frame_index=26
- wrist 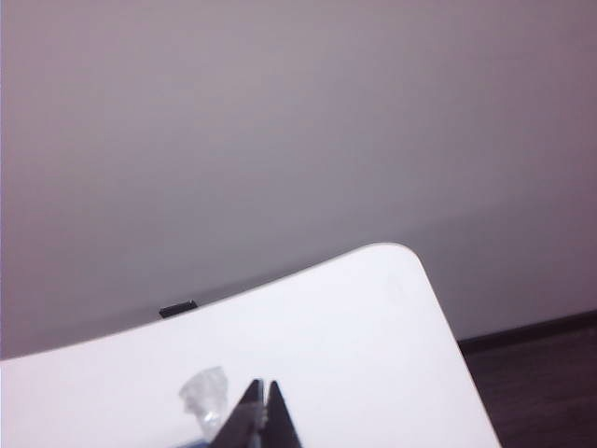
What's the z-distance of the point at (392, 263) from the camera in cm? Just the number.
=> 47.5
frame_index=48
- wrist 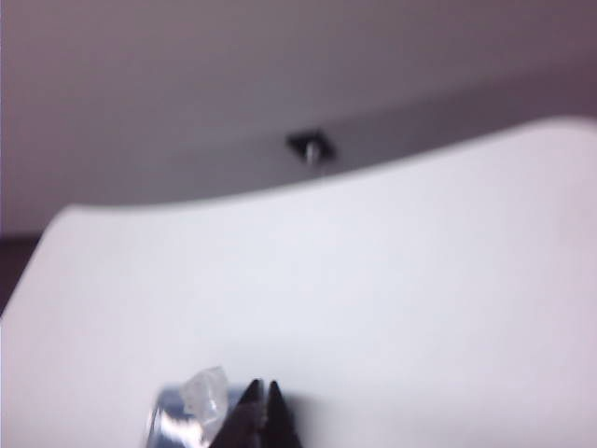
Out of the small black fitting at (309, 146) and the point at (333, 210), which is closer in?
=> point at (333, 210)
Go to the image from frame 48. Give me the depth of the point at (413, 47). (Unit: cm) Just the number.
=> 61.4
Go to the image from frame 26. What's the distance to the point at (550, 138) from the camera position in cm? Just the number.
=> 74.1
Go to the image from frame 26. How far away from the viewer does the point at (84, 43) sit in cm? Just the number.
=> 61.2
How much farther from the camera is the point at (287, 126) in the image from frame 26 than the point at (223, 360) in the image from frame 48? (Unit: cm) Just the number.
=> 35.3
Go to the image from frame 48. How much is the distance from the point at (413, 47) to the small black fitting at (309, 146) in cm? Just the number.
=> 34.0
